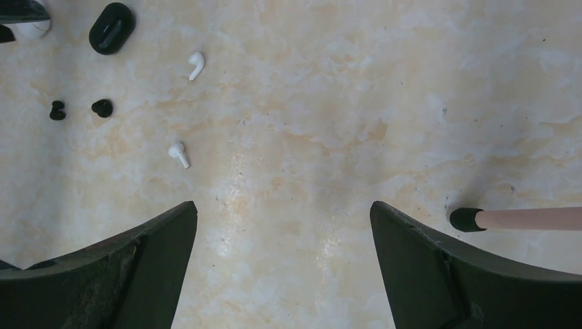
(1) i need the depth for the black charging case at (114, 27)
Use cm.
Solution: 34.7
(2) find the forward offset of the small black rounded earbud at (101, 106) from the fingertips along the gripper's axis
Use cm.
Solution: 21.5
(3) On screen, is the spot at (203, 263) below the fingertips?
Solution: yes
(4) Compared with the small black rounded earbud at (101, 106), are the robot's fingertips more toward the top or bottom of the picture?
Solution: bottom
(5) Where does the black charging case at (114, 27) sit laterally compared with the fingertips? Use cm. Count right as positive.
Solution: -20.5
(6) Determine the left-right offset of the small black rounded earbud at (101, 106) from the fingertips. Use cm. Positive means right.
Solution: -23.2
